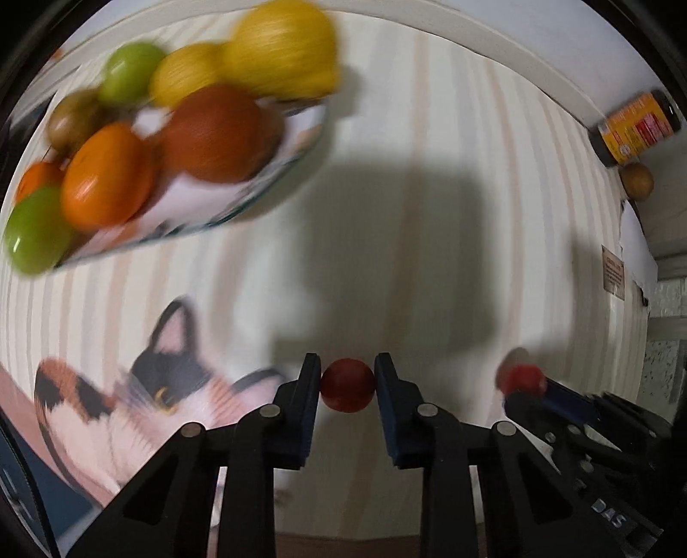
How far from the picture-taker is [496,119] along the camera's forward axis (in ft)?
0.57

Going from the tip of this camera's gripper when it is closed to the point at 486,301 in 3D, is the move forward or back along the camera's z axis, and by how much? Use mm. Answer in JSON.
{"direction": "forward", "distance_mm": 24}

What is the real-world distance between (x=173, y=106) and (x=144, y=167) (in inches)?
1.57

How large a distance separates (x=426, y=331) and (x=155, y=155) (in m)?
0.19

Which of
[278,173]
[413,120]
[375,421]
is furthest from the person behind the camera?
[413,120]

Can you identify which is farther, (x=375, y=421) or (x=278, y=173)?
(x=375, y=421)

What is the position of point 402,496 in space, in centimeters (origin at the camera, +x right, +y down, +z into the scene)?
(3.9, 13.9, 13.7)

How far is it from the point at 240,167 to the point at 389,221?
0.09 metres

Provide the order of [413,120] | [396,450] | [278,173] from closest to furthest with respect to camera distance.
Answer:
[396,450]
[278,173]
[413,120]

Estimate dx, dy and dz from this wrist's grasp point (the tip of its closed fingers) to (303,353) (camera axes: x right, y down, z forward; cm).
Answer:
(-2.2, -0.2, 0.7)

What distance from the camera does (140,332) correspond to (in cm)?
12.4

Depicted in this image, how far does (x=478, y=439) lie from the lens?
67 millimetres

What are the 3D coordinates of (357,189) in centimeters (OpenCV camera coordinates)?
(0.7, -6.1, 14.9)

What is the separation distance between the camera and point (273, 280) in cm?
13.8

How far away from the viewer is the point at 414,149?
157mm

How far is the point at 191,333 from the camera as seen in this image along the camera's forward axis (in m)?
0.13

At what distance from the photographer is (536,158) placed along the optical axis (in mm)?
177

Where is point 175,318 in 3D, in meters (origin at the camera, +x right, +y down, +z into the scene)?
(-0.098, 0.015, 0.129)

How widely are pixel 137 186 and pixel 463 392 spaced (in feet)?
0.74

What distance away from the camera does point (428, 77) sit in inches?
6.59

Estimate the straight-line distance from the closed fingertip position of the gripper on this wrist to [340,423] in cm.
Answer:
4.0

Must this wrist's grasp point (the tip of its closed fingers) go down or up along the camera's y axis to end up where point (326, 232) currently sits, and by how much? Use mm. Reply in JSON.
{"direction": "up", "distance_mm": 68}

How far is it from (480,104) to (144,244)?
29.1 cm

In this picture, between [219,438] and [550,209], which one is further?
[550,209]

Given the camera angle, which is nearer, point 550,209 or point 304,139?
point 304,139

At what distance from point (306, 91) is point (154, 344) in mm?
161

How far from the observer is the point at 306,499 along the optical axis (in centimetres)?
12.9
